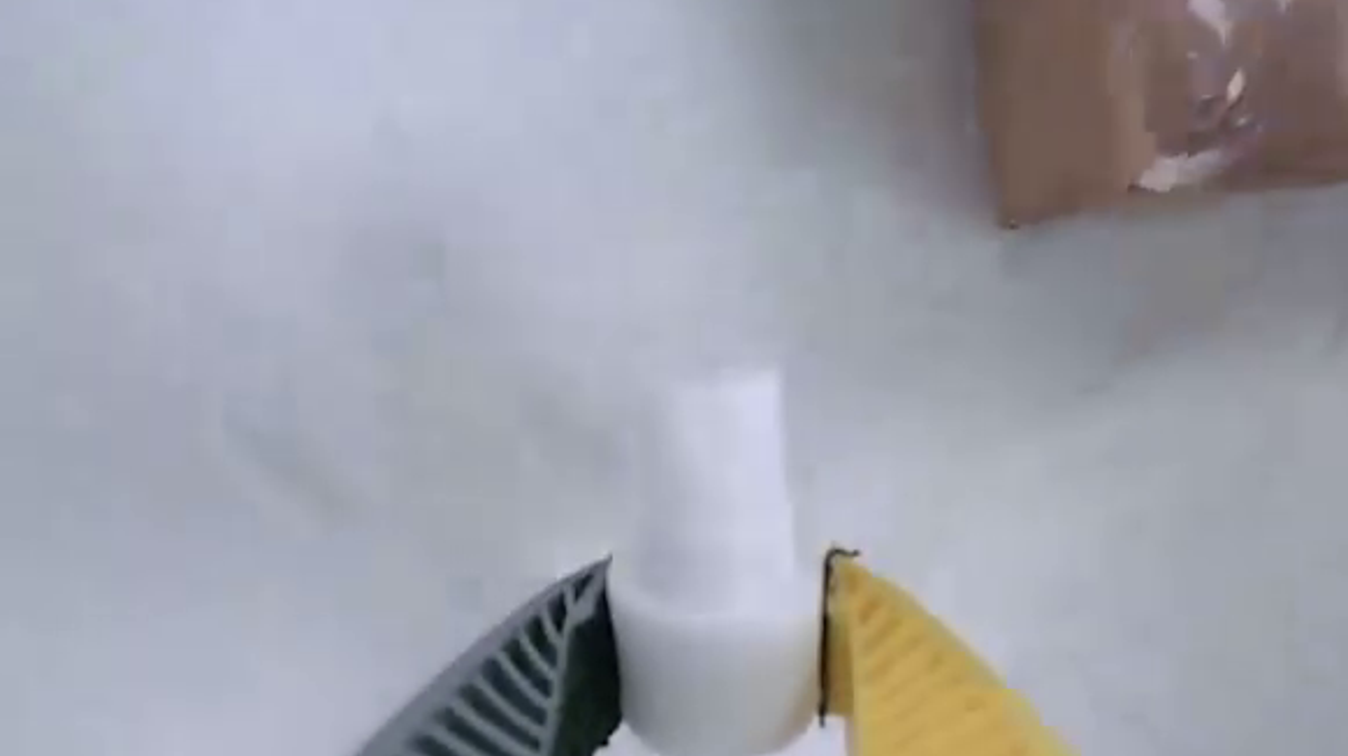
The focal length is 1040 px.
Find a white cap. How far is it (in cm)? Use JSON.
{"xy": [713, 604], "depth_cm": 11.2}
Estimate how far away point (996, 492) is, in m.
0.178
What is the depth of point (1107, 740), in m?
0.181
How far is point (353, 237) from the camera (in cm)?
17.2
